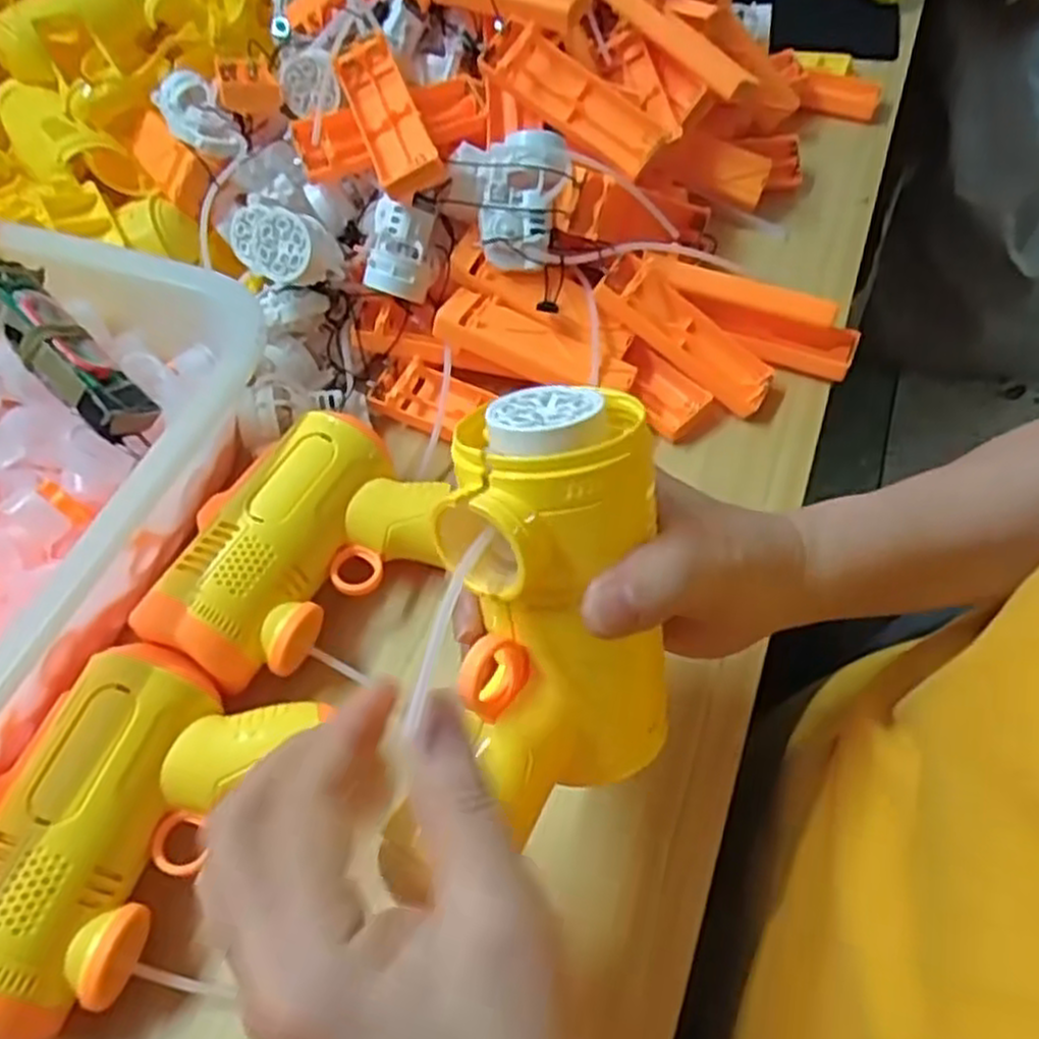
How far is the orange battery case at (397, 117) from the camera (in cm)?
42.9
